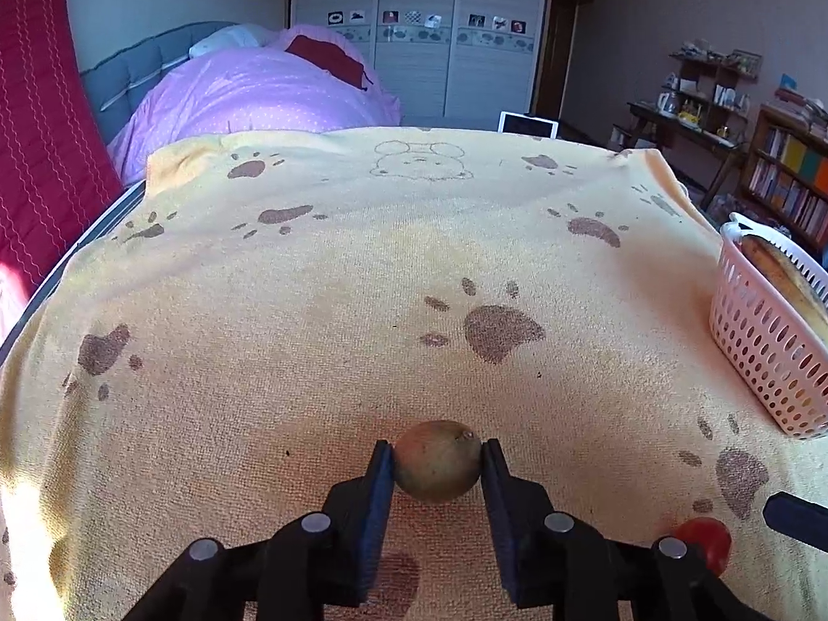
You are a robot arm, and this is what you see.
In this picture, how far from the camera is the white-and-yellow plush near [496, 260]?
I can't see the white-and-yellow plush here.

